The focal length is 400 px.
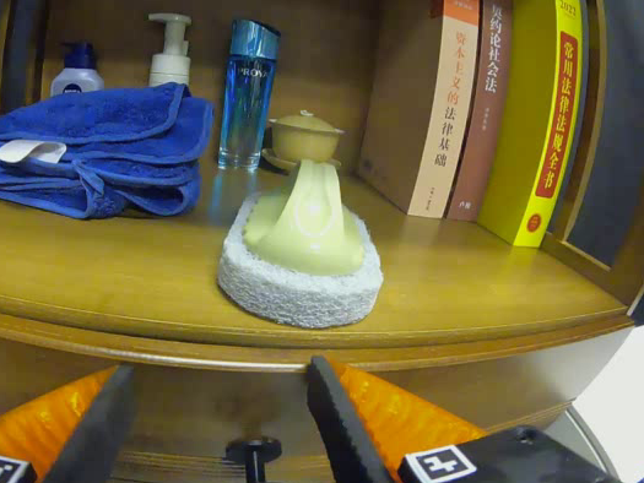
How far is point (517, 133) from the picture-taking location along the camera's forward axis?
344 millimetres

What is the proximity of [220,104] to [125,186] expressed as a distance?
0.27m

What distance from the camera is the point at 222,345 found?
0.16m

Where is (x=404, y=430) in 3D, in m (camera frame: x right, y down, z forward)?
(0.027, 0.061, 0.101)

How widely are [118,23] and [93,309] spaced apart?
42.8 cm

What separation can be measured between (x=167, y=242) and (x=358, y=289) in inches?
4.53

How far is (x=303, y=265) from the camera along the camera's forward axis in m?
0.17

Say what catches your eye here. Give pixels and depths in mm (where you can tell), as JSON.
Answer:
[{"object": "folded blue towel", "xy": [86, 148], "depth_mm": 220}, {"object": "pale yellow handle", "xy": [304, 254], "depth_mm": 170}, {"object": "dark round drawer knob", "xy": [254, 472]}]

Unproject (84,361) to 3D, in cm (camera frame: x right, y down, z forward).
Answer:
(-8.7, 5.5, 12.7)

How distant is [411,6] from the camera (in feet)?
1.20

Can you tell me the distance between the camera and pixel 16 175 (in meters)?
0.20

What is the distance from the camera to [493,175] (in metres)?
0.38

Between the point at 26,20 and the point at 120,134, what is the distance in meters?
0.28

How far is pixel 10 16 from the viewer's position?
0.823 ft

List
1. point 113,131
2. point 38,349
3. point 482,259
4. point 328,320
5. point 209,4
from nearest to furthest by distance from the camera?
point 38,349, point 328,320, point 113,131, point 482,259, point 209,4

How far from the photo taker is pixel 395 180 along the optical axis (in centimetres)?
41.4

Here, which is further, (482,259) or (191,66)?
(191,66)

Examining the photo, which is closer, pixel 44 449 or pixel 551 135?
pixel 44 449
